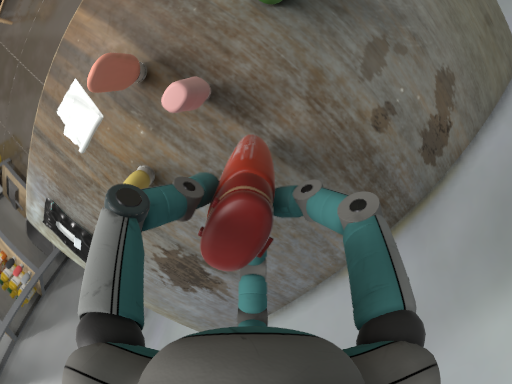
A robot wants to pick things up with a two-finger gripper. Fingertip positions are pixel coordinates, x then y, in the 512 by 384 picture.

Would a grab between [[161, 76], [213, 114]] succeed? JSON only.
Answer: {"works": true}

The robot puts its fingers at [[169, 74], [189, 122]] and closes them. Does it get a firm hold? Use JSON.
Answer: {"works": true}

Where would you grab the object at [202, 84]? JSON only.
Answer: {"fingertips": [[183, 69], [191, 118]]}

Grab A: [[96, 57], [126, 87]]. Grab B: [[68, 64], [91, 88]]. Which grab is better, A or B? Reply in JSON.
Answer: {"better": "A", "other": "misses"}

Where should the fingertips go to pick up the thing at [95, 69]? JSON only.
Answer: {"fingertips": [[96, 100], [125, 44]]}

